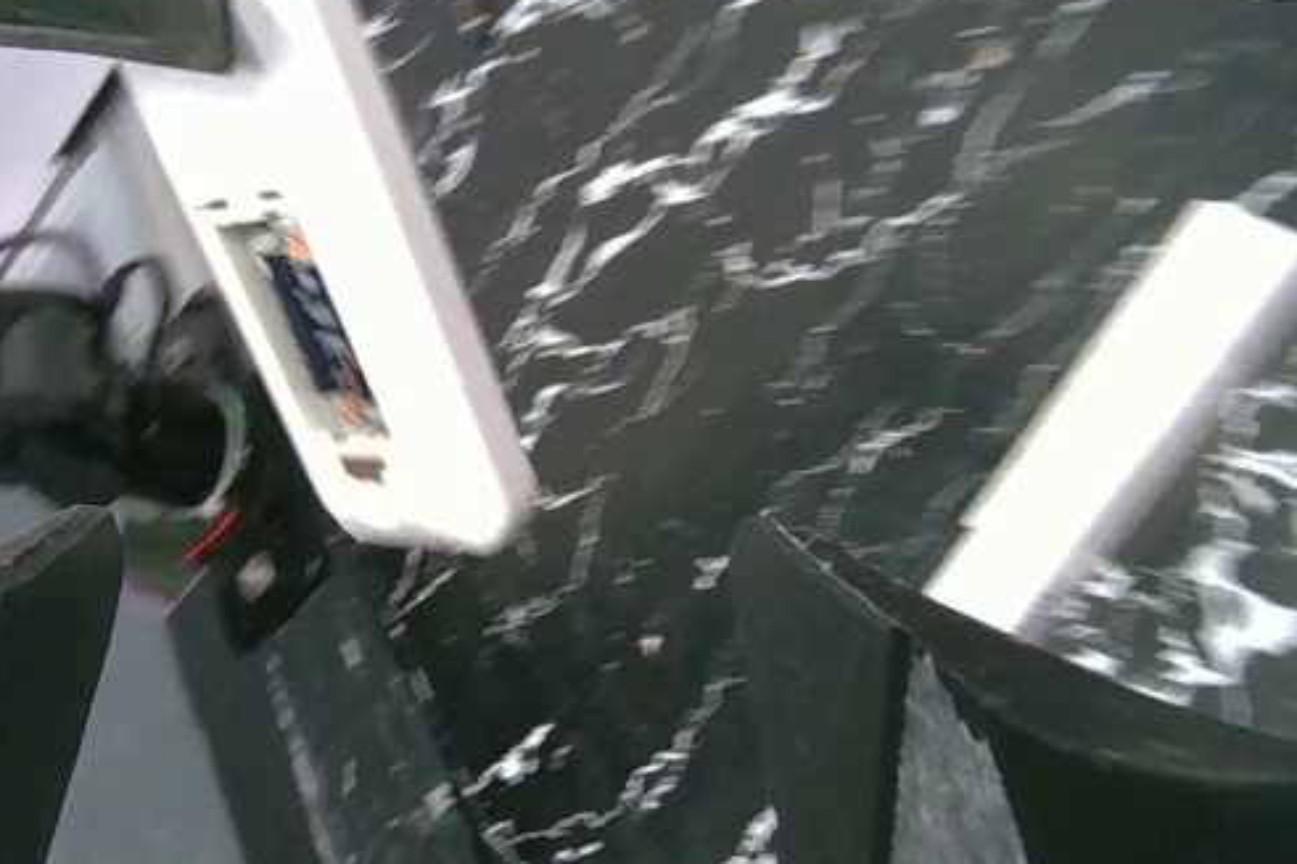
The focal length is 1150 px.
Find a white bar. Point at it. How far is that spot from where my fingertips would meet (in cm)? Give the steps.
Where the fingertips would meet: pixel (419, 533), depth ≈ 14.9 cm
White bar: pixel (1229, 286), depth ≈ 27.4 cm
Forward = object depth - fingertip depth = 27.4 - 14.9 = 12.5 cm
Right of the fingertips ≈ 18.9 cm
Down from the fingertips ≈ -4.4 cm
Distance = √(forward² + right² + down²) = √(12.5² + 18.9² + (-4.4)²) = 23.1 cm
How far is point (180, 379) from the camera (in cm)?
60.5
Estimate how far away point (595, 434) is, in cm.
42.8
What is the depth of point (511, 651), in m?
0.432
